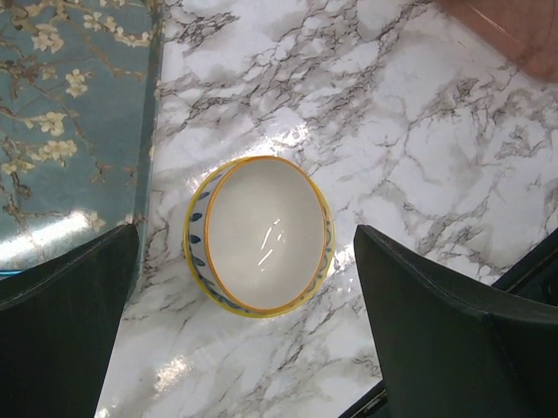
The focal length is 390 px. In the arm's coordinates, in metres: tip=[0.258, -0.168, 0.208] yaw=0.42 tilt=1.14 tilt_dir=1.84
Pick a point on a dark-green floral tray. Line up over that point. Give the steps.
Dark-green floral tray: pixel (53, 34)
Where the gripper would land: (196, 252)
Offset right in the image ~ -0.118 m
Offset up in the image ~ 0.182 m
Image right, in the arm's axes = (cos(yaw), sin(yaw)) = (cos(0.42), sin(0.42)) = (0.913, 0.408)
Image up, in the arm's axes = (-sin(yaw), cos(yaw)) = (-0.408, 0.913)
Move = offset right * image right + offset up * image up = -0.118 * (0.913, 0.408) + 0.182 * (-0.408, 0.913) = (-0.182, 0.118) m
Target = tip + move = (0.258, -0.168) + (-0.182, 0.118) = (0.076, -0.050) m
Distance to move = sqrt((-0.182)**2 + 0.118**2) = 0.217 m
Lined up already (within 0.02 m)? 0.217 >= 0.02, so no
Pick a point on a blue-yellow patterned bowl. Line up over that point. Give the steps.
Blue-yellow patterned bowl: pixel (260, 224)
Where the gripper would land: (196, 252)
Offset right in the image ~ 0.066 m
Offset up in the image ~ 0.031 m
Image right, in the arm's axes = (cos(yaw), sin(yaw)) = (cos(0.42), sin(0.42)) = (0.913, 0.408)
Image up, in the arm's axes = (-sin(yaw), cos(yaw)) = (-0.408, 0.913)
Move = offset right * image right + offset up * image up = 0.066 * (0.913, 0.408) + 0.031 * (-0.408, 0.913) = (0.048, 0.055) m
Target = tip + move = (0.258, -0.168) + (0.048, 0.055) = (0.306, -0.113) m
Distance to move = sqrt(0.048**2 + 0.055**2) = 0.073 m
Lined up already (within 0.02 m)? 0.073 >= 0.02, so no
